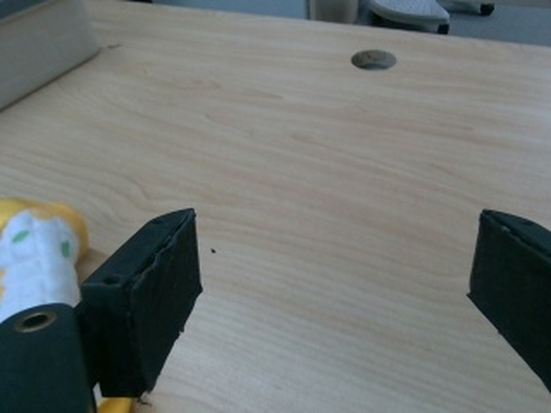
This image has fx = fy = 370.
depth to the surface at (224, 76): 40.8cm
true distance the surface at (493, 160) to the surface at (224, 76): 27.9cm
range to the surface at (191, 98): 38.0cm
the surface at (7, 43) depth (from camera): 38.3cm
